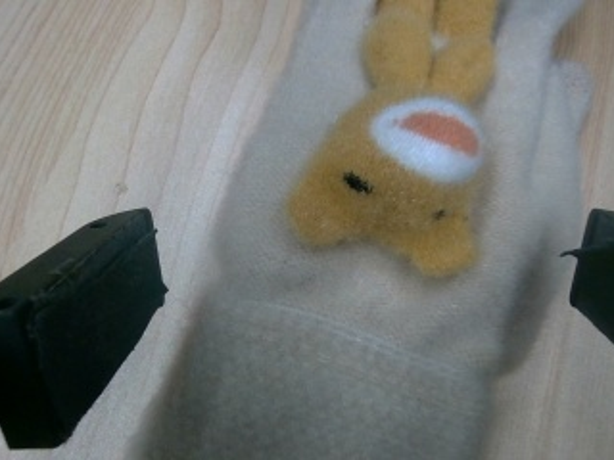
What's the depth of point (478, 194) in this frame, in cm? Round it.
Close to 9 centimeters.
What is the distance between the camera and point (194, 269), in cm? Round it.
Roughly 14 centimeters from the viewpoint.
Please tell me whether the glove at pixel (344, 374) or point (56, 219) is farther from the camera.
That would be point (56, 219).
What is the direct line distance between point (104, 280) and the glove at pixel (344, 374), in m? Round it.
Roughly 0.05 meters.
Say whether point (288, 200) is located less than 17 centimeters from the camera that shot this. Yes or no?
Yes
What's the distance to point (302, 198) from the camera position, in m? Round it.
About 0.09 meters from the camera.
